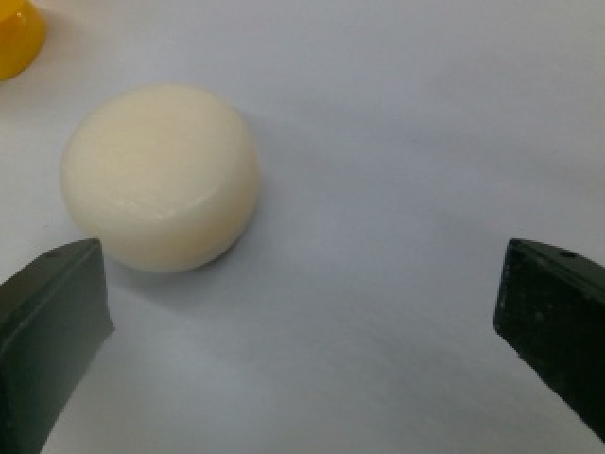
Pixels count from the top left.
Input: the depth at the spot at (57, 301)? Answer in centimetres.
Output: 7.0 centimetres.
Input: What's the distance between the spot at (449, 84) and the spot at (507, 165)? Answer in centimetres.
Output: 4.6 centimetres.
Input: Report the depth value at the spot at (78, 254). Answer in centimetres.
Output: 8.1 centimetres.
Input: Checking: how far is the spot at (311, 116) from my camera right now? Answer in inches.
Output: 7.1 inches.
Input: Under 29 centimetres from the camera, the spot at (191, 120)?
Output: Yep.
